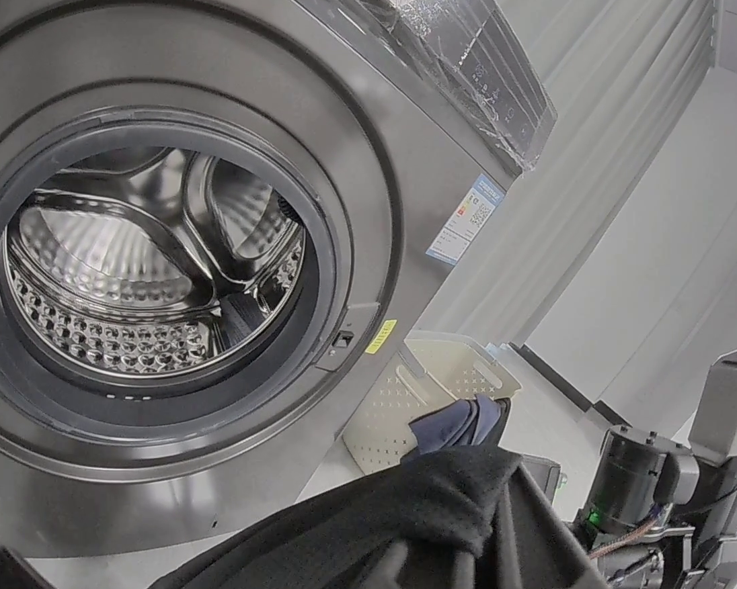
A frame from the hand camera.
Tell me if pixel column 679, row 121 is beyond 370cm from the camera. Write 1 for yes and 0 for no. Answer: 0
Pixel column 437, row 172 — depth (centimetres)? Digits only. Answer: 33.7
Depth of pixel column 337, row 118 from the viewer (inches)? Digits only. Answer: 10.4
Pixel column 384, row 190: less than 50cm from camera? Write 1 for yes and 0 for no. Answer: 1
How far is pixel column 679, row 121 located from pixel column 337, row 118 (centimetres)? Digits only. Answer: 281.6
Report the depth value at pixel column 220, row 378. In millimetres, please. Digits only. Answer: 439
